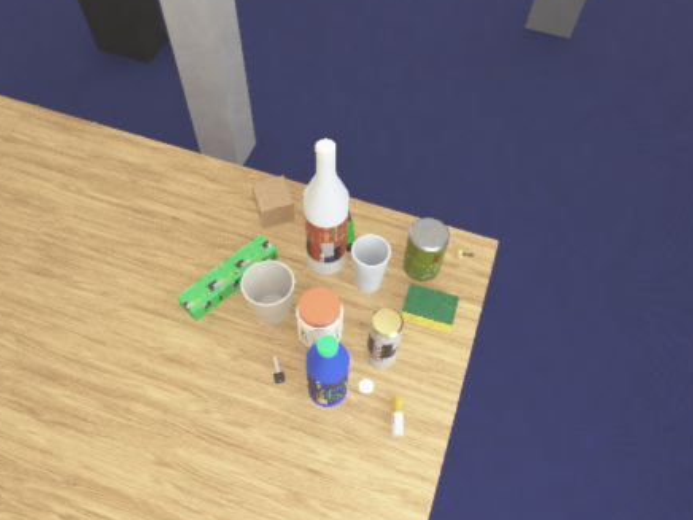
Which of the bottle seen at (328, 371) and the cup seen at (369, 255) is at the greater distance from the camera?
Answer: cup
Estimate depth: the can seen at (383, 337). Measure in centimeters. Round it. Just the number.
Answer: 88
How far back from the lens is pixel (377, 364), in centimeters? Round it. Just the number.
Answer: 97
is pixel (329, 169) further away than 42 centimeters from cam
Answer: yes
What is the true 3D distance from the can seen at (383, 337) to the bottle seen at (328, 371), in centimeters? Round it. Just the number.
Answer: 10
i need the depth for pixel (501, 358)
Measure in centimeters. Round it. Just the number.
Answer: 201
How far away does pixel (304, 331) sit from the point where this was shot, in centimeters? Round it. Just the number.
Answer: 95
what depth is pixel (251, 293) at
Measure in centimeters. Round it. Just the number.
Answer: 101
